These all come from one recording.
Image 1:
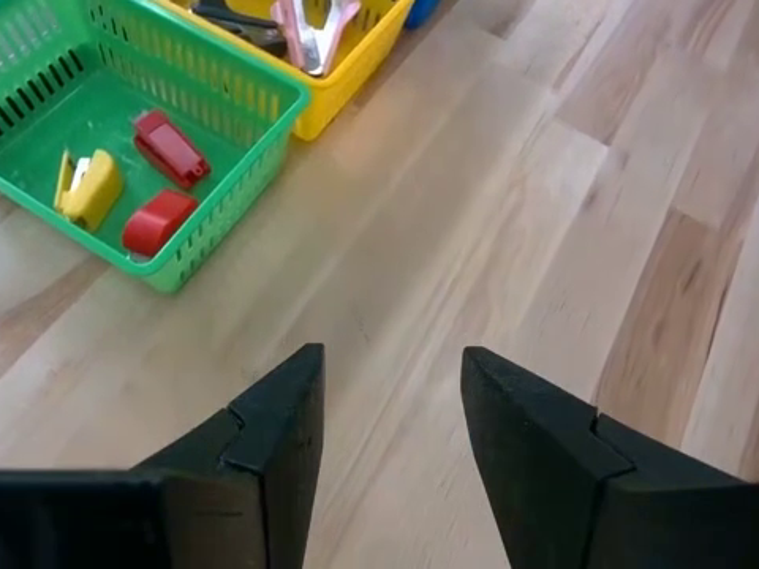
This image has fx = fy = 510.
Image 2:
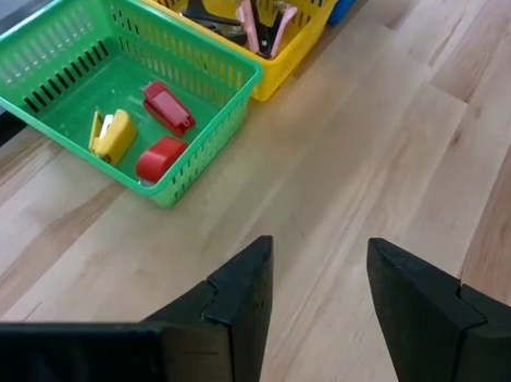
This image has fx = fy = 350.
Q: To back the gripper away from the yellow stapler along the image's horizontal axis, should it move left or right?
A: right
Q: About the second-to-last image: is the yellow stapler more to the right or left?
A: left
